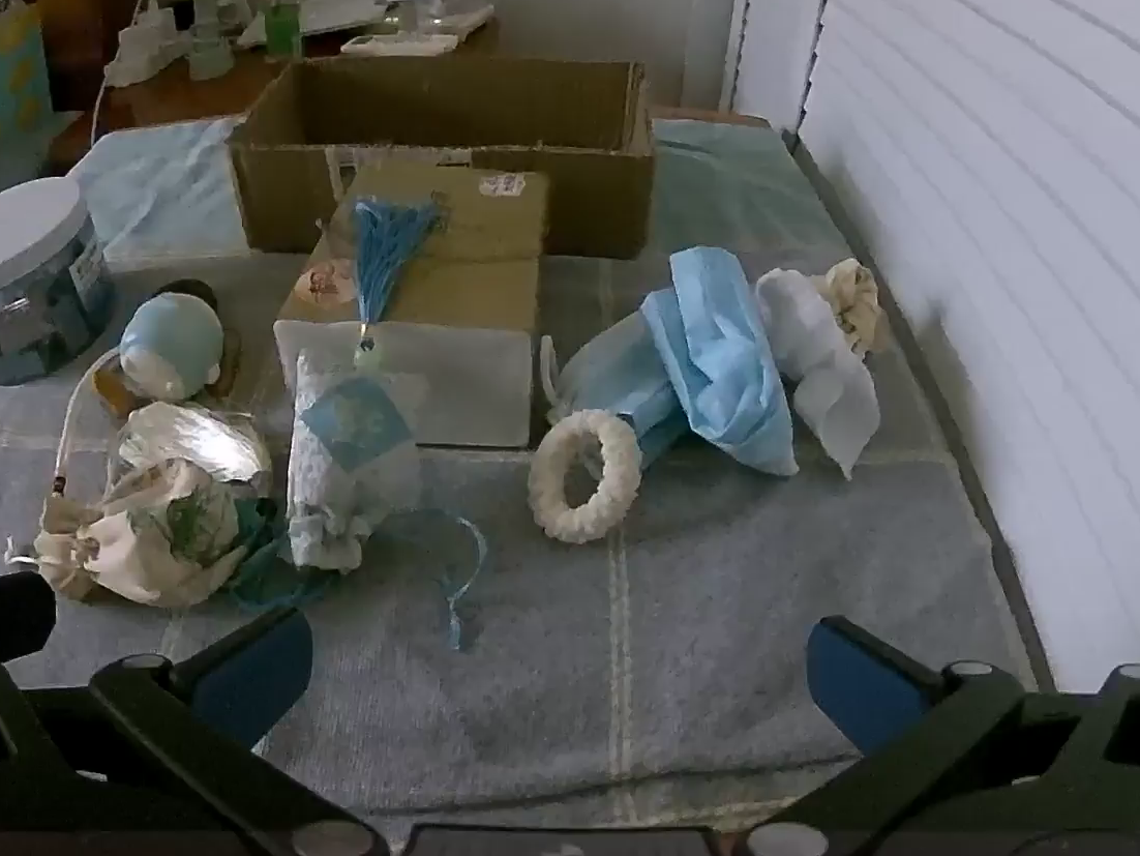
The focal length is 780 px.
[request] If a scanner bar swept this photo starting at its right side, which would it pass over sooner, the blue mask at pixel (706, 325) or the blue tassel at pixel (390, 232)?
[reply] the blue mask
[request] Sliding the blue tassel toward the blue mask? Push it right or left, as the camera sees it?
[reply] right
